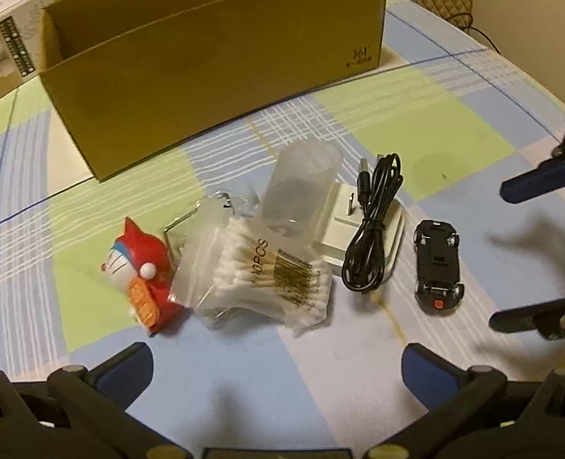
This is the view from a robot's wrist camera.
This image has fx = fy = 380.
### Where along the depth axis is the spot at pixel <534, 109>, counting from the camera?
About 369 millimeters from the camera.

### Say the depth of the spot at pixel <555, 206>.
Around 285 millimeters.

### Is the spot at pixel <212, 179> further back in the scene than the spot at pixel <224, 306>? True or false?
true

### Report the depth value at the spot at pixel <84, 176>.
Estimated at 334 millimeters.

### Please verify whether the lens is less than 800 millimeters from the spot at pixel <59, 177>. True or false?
true

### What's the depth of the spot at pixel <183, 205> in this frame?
It's roughly 305 millimeters from the lens.

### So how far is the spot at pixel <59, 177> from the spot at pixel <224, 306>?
Estimated: 255 millimeters.

